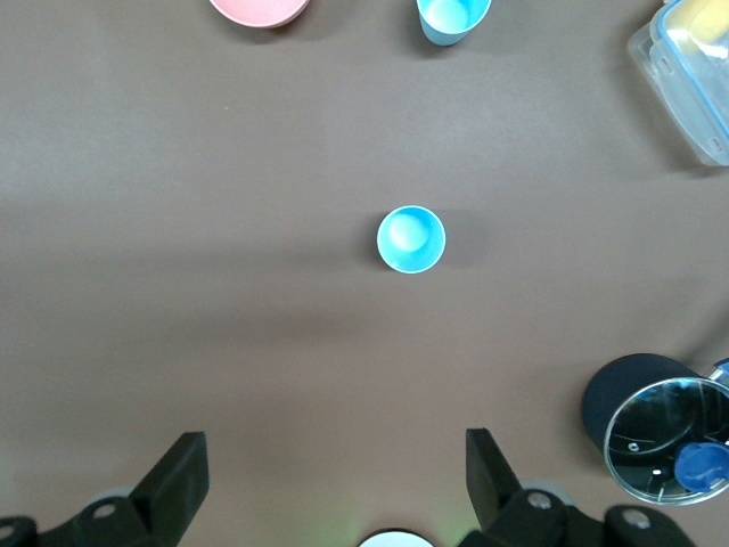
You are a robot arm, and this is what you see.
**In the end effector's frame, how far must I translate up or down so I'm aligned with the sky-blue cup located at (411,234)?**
The gripper should go 0.065 m up.

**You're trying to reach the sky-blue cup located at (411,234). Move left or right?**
Looks like right.

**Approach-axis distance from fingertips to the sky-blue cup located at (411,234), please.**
0.401 m more.

